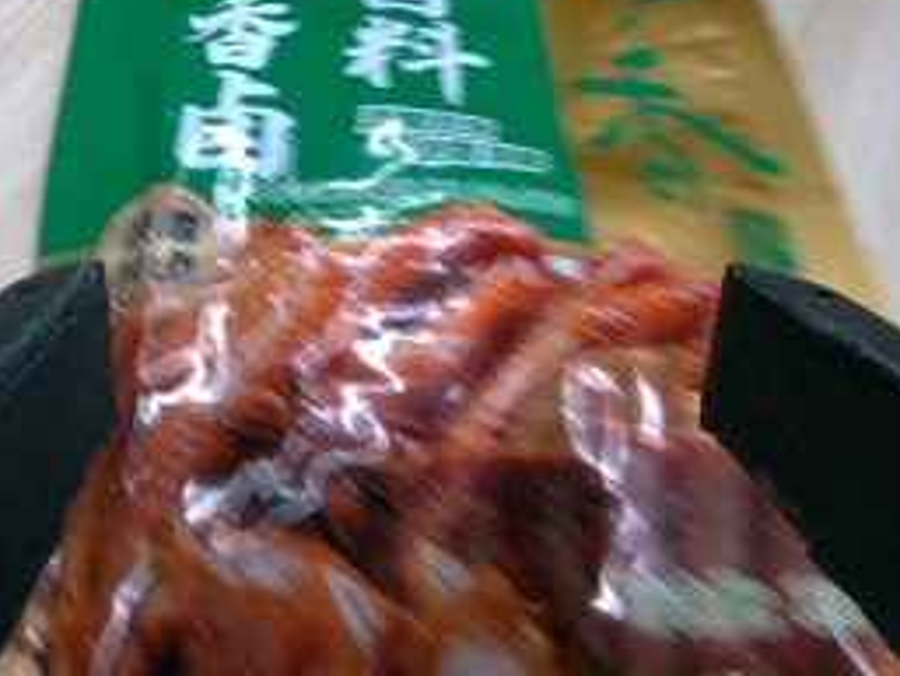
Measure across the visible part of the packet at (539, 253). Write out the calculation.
Actual size: about 15.8 cm
Opposite edges: (43, 253), (856, 253)
Apparent size = 856 - 43 = 813 px
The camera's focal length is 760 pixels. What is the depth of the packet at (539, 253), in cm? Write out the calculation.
Distance from the camera = focal length * actual size / apparent size = 760 * 15.8 / 813 = 14.8 cm
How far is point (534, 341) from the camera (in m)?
0.123
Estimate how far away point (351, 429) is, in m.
0.115
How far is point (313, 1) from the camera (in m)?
0.168
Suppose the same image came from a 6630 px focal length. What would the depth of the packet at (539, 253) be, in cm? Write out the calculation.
Distance from the camera = focal length * actual size / apparent size = 6630 * 15.8 / 813 = 128.8 cm
